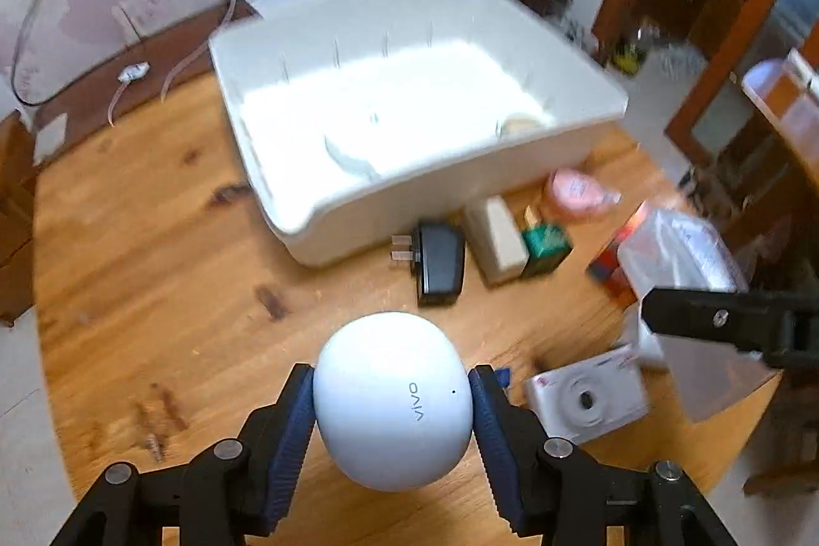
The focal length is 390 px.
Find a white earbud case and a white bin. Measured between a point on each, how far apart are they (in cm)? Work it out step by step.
White earbud case: at (392, 399), depth ~ 9.9 cm
White bin: at (421, 106), depth ~ 35.3 cm
Difference in the image plane ~ 20.1 cm
Depth difference = 35.3 - 9.9 = 25.4 cm
Straight-line distance = sqrt(difference in the image plane**2 + depth difference**2) = sqrt(20.1**2 + 25.4**2) = 32.4 cm
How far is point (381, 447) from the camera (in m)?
0.10
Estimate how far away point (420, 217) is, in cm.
27.5
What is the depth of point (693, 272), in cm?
12.4
